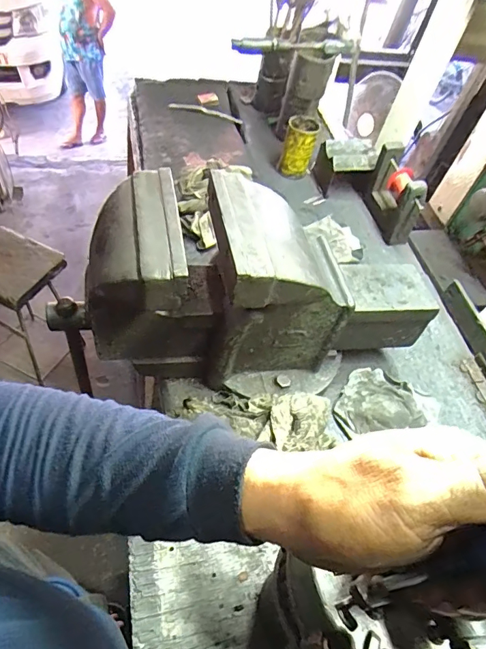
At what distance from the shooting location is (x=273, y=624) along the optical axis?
443 millimetres

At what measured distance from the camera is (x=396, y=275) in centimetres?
70.6

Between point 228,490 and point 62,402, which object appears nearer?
point 228,490

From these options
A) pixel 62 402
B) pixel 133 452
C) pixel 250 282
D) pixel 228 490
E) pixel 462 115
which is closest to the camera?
pixel 228 490

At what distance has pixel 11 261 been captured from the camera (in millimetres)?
1236

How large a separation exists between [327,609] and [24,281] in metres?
1.227

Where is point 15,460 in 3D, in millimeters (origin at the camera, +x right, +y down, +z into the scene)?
(-145, 87, 249)

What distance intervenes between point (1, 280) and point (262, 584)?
1.136 metres

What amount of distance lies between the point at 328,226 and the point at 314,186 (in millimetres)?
161

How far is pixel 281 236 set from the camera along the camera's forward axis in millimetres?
560

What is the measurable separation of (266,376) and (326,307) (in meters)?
0.152

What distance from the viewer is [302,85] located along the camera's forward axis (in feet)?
3.494

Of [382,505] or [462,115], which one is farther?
[462,115]

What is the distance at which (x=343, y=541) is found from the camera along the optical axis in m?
0.170

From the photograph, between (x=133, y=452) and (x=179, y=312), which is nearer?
(x=133, y=452)

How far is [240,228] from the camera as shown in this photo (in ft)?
1.711

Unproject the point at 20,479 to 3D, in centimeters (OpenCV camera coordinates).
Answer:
(-14.1, 9.8, 24.6)

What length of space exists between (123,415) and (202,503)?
0.084 meters

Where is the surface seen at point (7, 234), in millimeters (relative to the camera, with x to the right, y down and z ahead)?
(-733, -267, 1308)

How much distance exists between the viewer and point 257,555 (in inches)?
19.53

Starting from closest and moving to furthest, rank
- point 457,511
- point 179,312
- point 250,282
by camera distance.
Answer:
1. point 457,511
2. point 250,282
3. point 179,312

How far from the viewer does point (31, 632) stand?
0.234 m

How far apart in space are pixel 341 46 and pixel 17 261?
994mm
